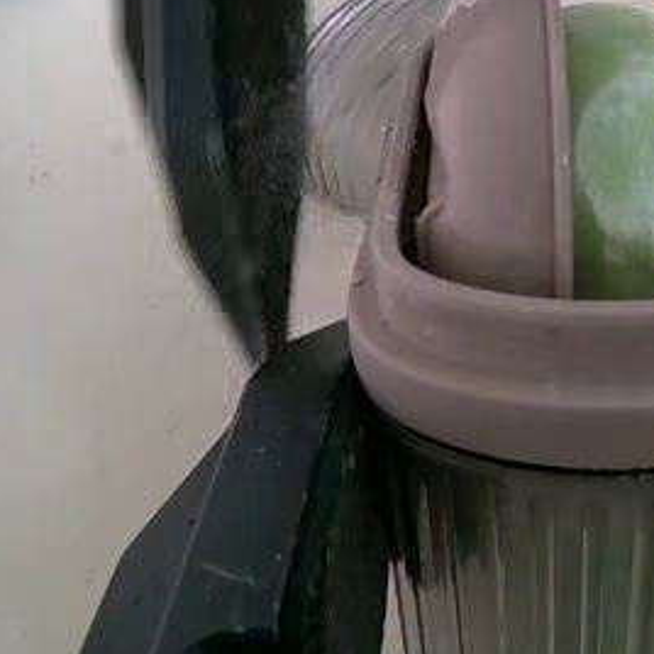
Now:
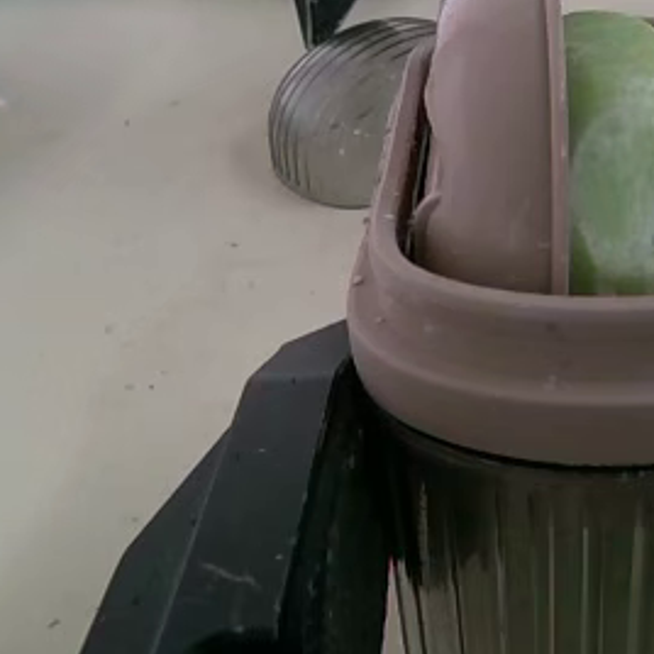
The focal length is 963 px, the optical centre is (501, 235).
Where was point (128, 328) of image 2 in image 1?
[192, 417]
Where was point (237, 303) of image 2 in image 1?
hidden
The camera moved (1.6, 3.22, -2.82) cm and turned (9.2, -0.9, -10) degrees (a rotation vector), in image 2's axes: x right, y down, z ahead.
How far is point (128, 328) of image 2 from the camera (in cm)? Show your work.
In image 1: (192, 417)
Lens distortion: small
With the camera's turn undone = (192, 417) rotated by (-9.2, 0.9, 10) degrees = (155, 523)
Parallax in y = 523 − 328 = 195 px
Pixels from centre = 523 − 235 = 288 px
Depth = (focal length × move down − pixels from centre × move ahead) ÷ parallax = (963 × 3.22 − 288 × (-2.82)) ÷ 195 = (3100.86 − (-812.16)) ÷ 195 = 3913.02 ÷ 195 = 20.1 cm
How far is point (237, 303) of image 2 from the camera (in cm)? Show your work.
In image 1: hidden, so can't triangulate
Depth ≈ 20.7 cm
